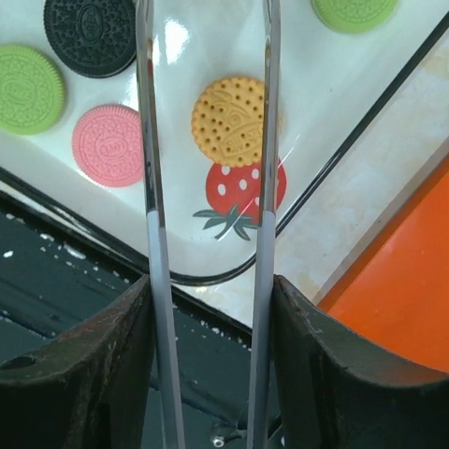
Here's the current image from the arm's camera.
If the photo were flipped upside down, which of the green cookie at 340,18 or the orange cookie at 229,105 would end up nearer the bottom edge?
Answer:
The green cookie.
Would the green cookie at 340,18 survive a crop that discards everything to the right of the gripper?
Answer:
No.
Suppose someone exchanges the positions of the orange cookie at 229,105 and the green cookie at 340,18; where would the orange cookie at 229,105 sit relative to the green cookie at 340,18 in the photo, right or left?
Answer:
Right.
